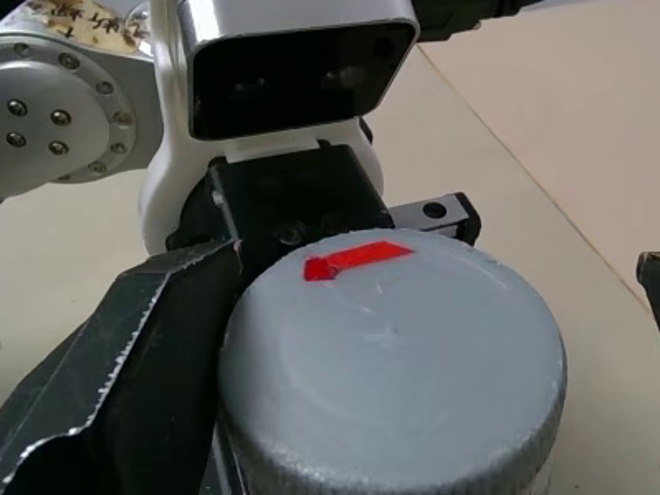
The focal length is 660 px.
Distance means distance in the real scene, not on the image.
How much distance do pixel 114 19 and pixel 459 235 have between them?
127 mm

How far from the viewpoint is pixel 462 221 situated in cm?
15.9

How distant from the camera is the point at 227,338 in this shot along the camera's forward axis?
9.6 centimetres

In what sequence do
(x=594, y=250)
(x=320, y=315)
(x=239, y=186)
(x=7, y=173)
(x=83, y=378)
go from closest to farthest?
(x=83, y=378), (x=320, y=315), (x=239, y=186), (x=7, y=173), (x=594, y=250)

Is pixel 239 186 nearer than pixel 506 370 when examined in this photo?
No

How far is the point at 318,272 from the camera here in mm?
102

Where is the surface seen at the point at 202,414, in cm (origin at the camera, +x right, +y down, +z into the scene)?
(-1.6, 2.1, 8.5)

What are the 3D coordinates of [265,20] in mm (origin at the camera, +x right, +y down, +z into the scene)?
(-11, -38, 108)

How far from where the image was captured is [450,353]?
8.8 centimetres

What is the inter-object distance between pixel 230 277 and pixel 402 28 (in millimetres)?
56

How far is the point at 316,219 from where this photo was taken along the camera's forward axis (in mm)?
142

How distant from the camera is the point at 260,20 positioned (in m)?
0.108

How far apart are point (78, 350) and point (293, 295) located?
3.7cm

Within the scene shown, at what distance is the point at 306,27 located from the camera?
0.358 ft

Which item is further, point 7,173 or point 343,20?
point 7,173

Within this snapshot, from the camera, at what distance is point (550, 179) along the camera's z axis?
0.451m

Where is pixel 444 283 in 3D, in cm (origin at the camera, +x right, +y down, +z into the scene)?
(1.7, 0.5, 9.9)

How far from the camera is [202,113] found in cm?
12.9

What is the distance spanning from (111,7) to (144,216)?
0.077 m

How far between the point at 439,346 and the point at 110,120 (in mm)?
160

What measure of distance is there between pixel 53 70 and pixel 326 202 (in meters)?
0.105

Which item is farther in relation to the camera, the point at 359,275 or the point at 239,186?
the point at 239,186

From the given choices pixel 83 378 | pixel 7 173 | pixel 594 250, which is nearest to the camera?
pixel 83 378
